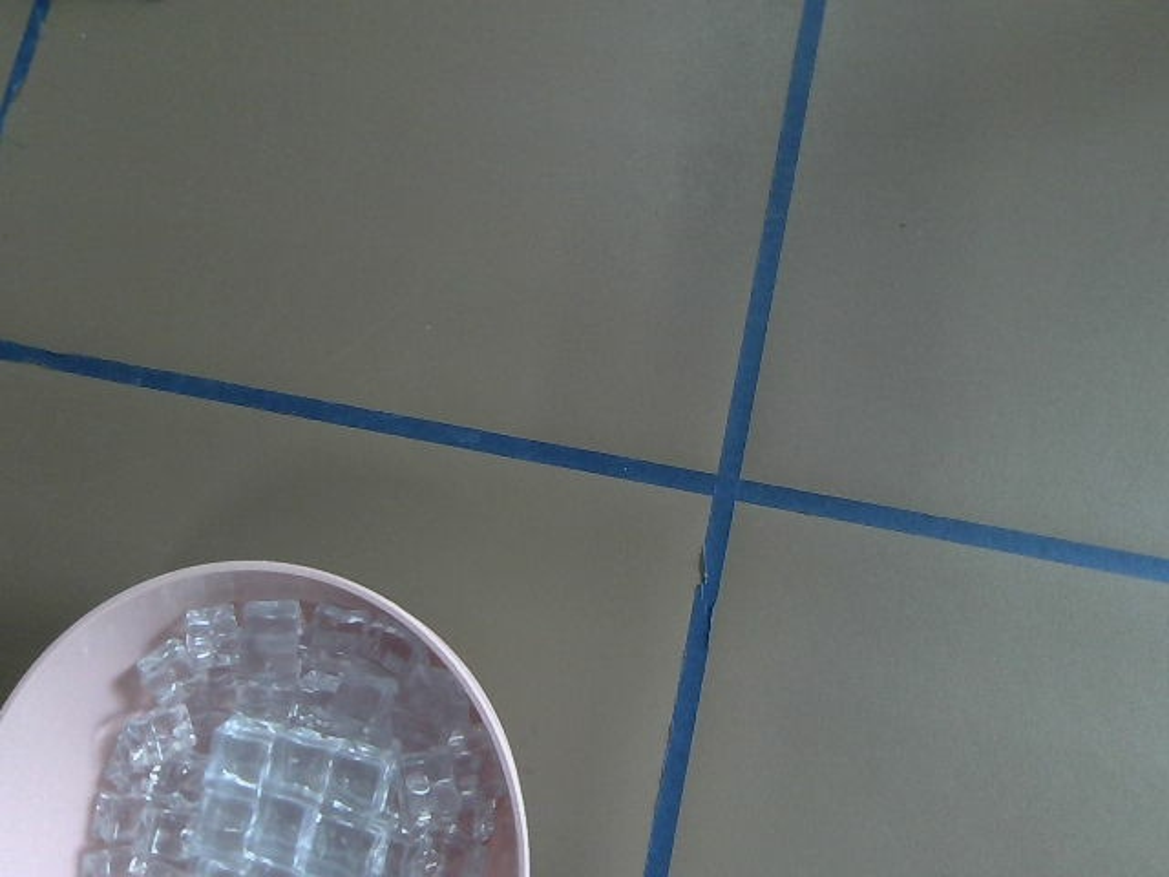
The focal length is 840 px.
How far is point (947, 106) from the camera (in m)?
0.40
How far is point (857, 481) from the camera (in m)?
0.38
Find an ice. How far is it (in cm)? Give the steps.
Location: (212, 629)
Opposite edges: (208, 608), (216, 664)
Apparent size = √((216 - 208)² + (664 - 608)²) = 57 px
Actual size ≈ 2.3 cm
Depth = focal length · actual size / apparent size = 840 · 2.3 / 57 = 33.9 cm
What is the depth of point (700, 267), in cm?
39.9
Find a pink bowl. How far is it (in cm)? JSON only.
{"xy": [63, 713], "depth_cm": 32.2}
